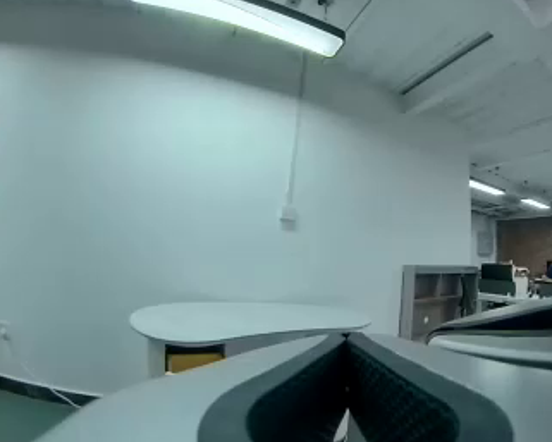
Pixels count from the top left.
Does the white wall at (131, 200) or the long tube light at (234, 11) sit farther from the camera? Between the white wall at (131, 200) and the long tube light at (234, 11), the object deeper in the scene is the white wall.
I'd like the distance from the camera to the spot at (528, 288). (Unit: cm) From where the picture was taken, the spot at (528, 288) is about 275.7 cm away.
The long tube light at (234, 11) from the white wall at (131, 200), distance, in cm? Measured point to point, the long tube light at (234, 11) and the white wall at (131, 200) are 116.7 cm apart.
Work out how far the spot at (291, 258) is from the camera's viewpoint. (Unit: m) Measured from the camera, the spot at (291, 258) is 1.703 m away.
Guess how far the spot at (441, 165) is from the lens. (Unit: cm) From the lens, the spot at (441, 165) is about 209.1 cm away.
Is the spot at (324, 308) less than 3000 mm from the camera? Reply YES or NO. YES
